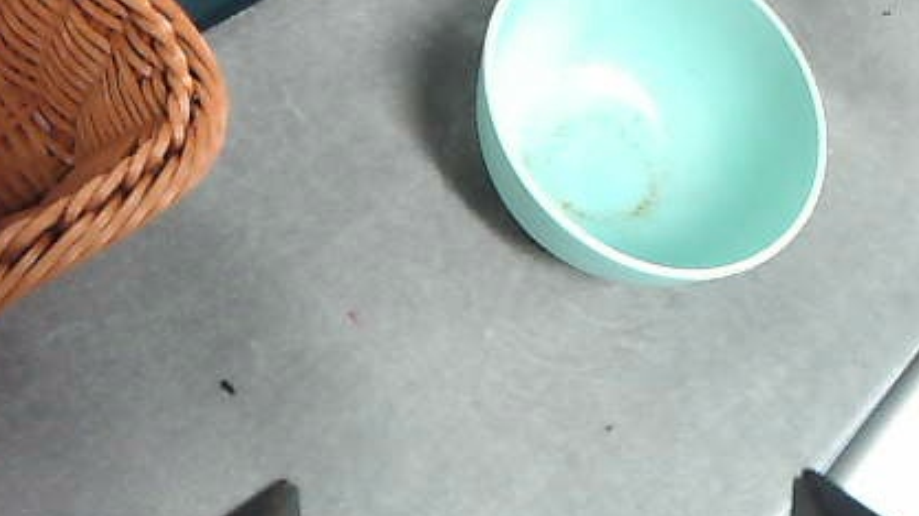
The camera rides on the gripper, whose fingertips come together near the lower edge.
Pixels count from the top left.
> pointing at the basket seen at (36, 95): required horizontal and vertical move
Report lengths in metres. Leave out the unit. Count left and down as positive.
(0.149, -0.015)
> Does the TCP fall short of the basket after 0.3 metres along its heading? (Y/N)
N
